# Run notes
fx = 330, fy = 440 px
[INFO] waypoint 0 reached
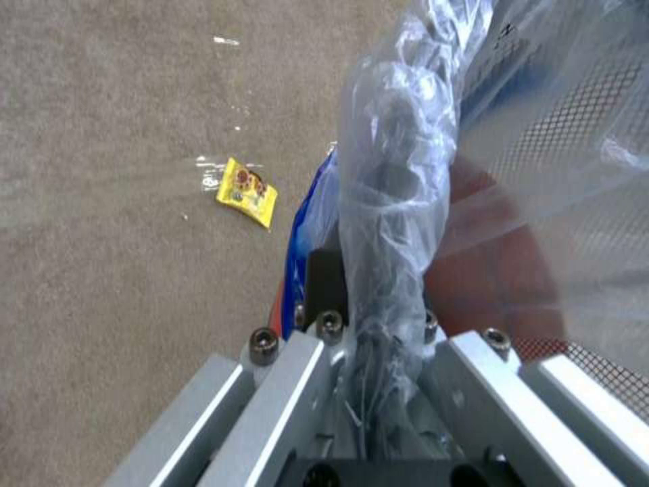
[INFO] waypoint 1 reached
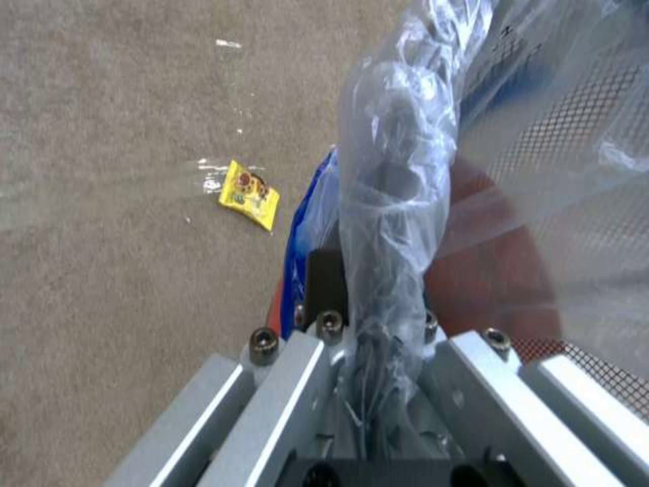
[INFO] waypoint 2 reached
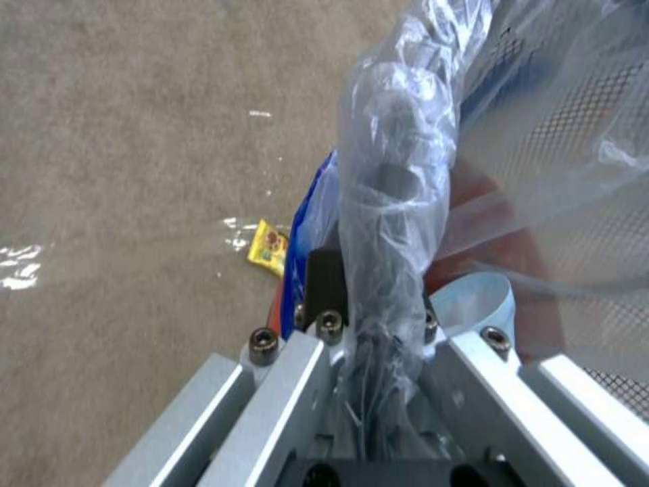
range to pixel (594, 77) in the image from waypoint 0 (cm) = 15.6
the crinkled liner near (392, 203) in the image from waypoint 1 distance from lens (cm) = 9.8
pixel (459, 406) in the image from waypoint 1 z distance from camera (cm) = 8.0
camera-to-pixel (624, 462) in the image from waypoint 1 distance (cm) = 6.1
